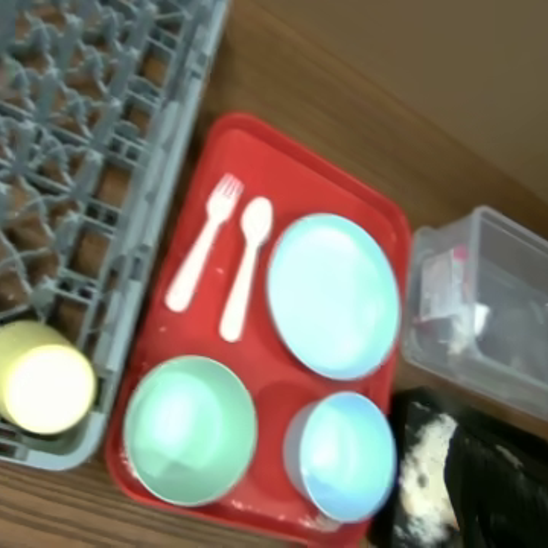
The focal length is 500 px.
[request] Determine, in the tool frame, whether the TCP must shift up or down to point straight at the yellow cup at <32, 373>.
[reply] down
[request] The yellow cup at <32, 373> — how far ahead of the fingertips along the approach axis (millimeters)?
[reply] 176 millimeters
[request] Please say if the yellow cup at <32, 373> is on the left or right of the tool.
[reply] left
